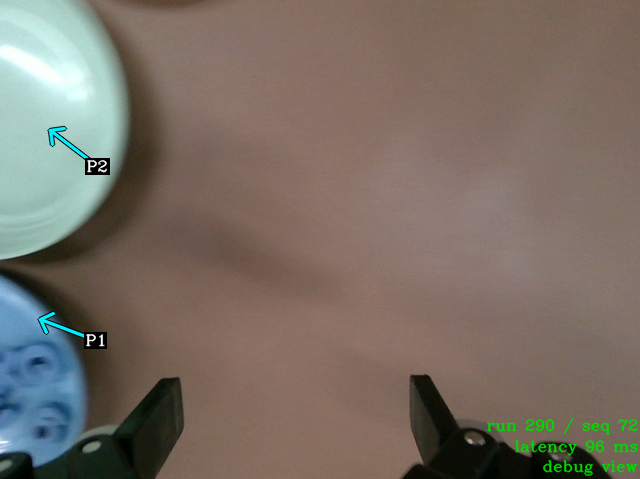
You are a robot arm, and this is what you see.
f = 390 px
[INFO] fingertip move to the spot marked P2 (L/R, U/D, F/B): 17.1 cm to the left / 12.3 cm up / 11.1 cm forward
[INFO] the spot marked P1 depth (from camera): 27.7 cm
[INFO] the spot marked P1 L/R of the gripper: left
